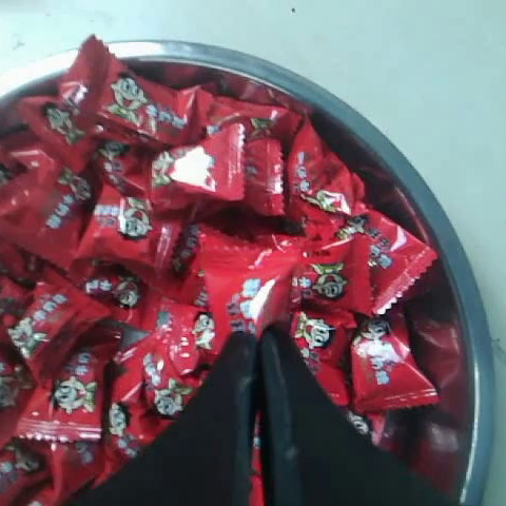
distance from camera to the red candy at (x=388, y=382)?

I'd say 19.0 centimeters.

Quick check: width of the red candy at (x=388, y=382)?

Around 2.3 centimeters, I'd say.

